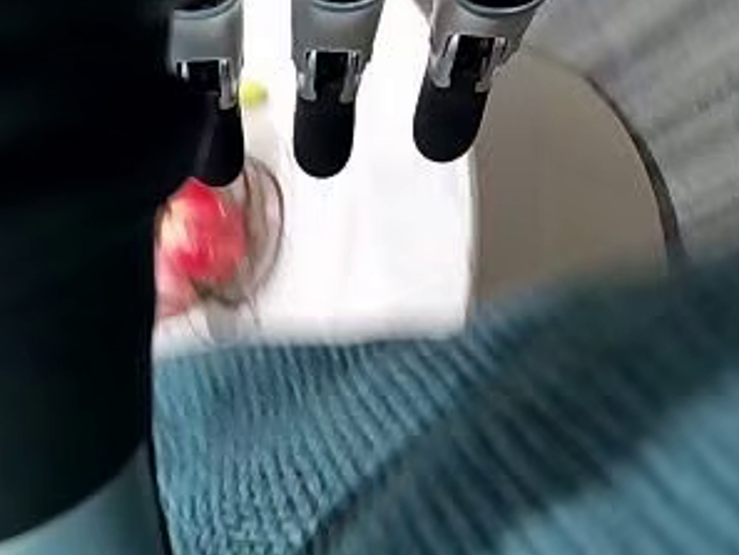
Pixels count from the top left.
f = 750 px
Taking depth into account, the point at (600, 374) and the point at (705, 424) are 1.6 centimetres apart.
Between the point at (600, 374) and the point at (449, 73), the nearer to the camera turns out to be the point at (600, 374).
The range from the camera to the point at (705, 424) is 9.0 centimetres.
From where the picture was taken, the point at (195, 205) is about 62.8 centimetres away.
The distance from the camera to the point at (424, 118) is 17.9 centimetres.
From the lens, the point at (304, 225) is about 57.0 centimetres away.
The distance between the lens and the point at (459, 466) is 10.7 centimetres.
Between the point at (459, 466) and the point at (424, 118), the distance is 9.6 centimetres.
